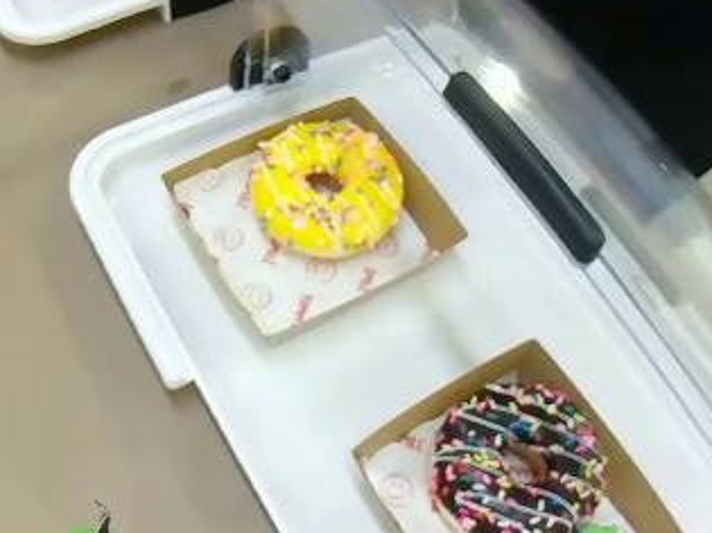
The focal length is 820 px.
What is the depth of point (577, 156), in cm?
35.2
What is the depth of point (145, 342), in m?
0.443
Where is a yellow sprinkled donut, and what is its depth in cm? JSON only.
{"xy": [326, 181], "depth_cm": 50.3}
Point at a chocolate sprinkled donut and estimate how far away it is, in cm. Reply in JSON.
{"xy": [516, 448], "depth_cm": 41.4}
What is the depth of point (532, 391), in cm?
42.8
